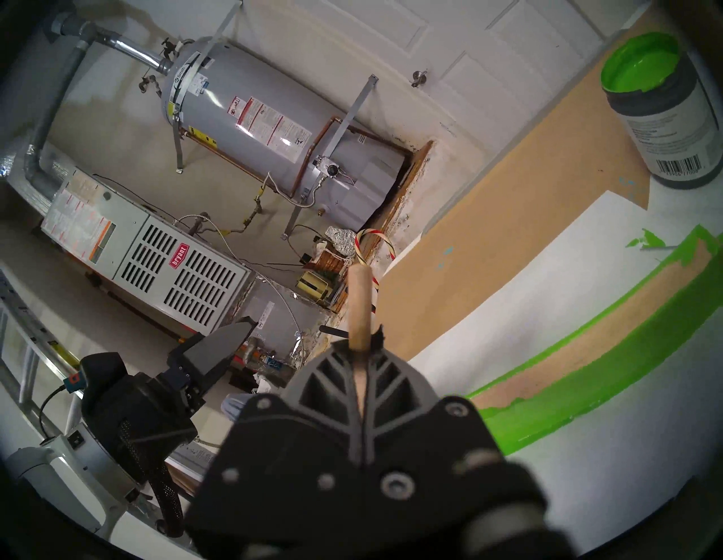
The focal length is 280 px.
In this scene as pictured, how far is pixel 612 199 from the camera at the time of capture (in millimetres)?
171

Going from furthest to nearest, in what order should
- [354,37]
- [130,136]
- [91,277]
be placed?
[130,136] → [91,277] → [354,37]

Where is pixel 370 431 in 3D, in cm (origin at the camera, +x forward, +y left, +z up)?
(7.1, -0.3, -4.3)

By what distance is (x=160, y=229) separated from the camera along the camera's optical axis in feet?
3.72

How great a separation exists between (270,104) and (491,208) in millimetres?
1521

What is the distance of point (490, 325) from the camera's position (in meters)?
0.22

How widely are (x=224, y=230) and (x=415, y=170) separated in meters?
1.30

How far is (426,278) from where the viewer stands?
35.7 centimetres

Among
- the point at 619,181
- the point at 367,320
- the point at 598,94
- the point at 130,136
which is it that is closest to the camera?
the point at 367,320

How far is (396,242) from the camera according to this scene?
1452 millimetres

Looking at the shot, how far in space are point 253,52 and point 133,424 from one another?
83.23 inches

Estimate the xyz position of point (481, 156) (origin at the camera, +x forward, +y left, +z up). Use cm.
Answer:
(150.4, -71.0, 67.1)

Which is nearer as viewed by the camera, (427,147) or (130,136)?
(427,147)

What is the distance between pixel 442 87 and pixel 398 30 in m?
0.34

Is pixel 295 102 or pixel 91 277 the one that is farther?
pixel 91 277

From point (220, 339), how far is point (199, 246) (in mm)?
1131

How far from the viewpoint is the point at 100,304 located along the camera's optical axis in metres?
1.37

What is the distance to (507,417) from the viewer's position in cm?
13.4

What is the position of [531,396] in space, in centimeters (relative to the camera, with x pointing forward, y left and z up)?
(12.2, -8.4, -6.0)

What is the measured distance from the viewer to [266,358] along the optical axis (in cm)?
139.0

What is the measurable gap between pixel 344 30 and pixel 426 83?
48.2cm

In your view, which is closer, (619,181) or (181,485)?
(619,181)

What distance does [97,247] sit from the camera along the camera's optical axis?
104.4 cm
